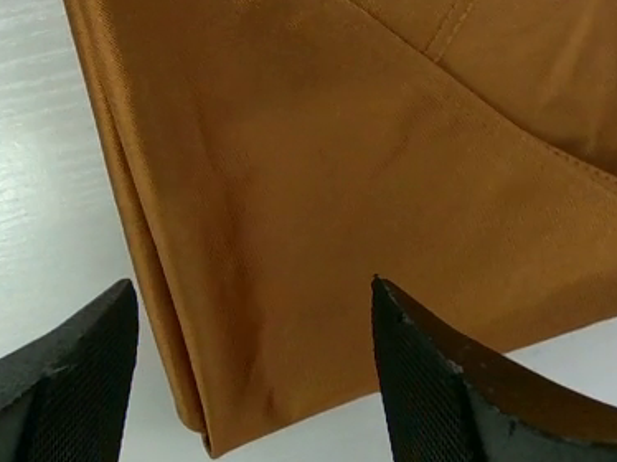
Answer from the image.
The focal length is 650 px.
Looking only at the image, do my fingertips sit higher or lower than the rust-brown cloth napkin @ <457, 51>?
Lower.
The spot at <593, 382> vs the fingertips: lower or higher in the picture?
Lower.
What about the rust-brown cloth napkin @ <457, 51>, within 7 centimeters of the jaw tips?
No.
